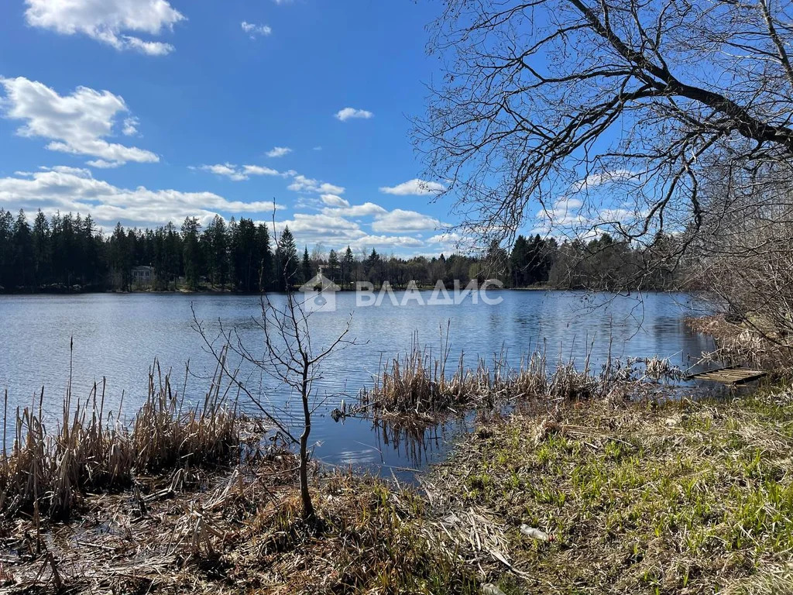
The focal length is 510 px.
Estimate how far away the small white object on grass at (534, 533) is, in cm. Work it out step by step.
Edge pixels: (520, 528), (549, 538)
Actual size ≈ 27.0 cm
Apparent size = √((549 - 520)² + (538 - 528)²) = 31 px
Distance = focal length · actual size / apparent size = 510 · 27.0 / 31 = 444.2 cm
